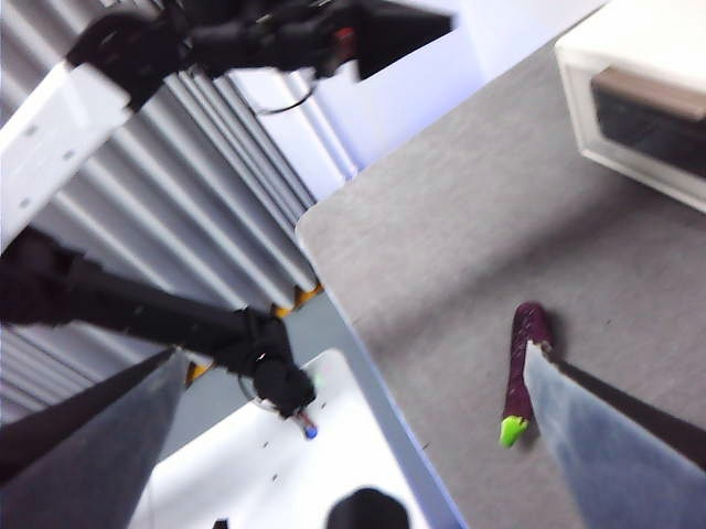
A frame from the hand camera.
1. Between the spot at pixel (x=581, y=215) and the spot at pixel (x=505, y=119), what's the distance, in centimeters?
28.4 cm
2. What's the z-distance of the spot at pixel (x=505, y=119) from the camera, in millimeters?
873 mm
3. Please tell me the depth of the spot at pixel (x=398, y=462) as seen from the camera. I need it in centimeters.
55.9 cm
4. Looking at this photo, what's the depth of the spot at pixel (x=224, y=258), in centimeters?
174.7 cm
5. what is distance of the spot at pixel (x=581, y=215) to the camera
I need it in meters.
0.664 m
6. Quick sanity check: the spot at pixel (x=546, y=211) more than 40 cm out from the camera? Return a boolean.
true
